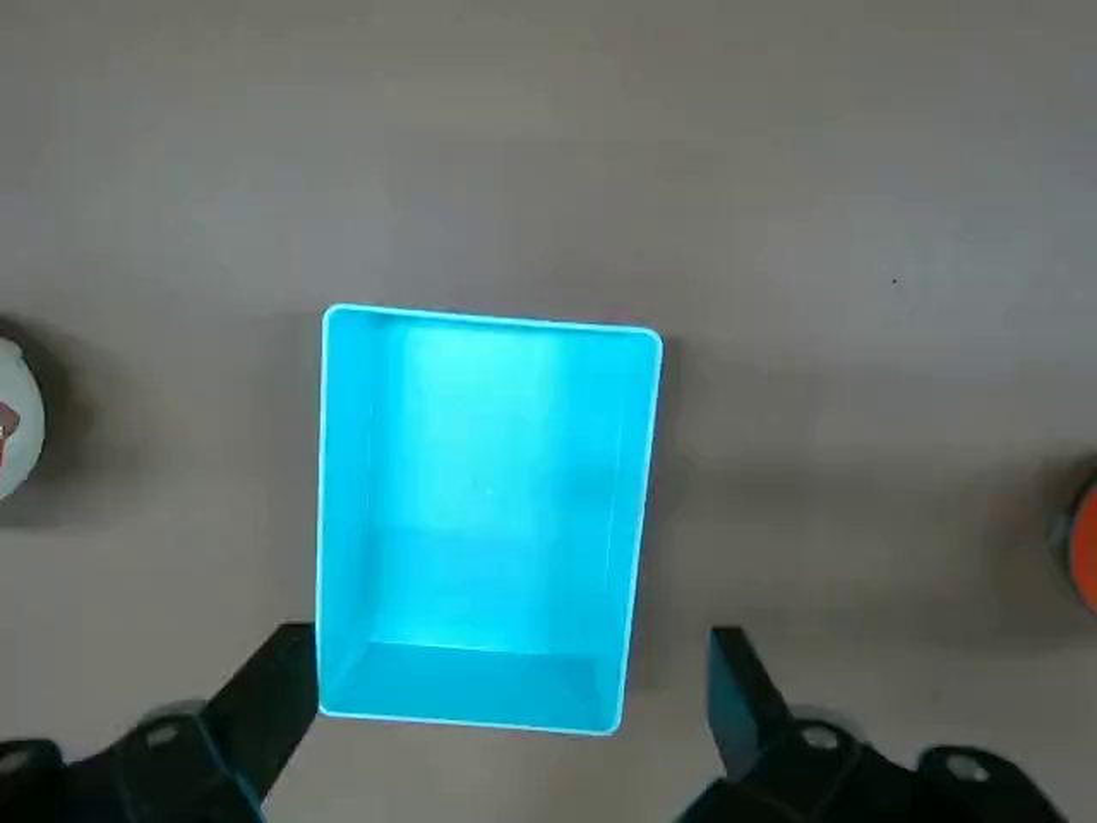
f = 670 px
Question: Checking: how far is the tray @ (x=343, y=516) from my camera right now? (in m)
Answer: 0.537

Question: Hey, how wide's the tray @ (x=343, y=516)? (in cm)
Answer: 24.4

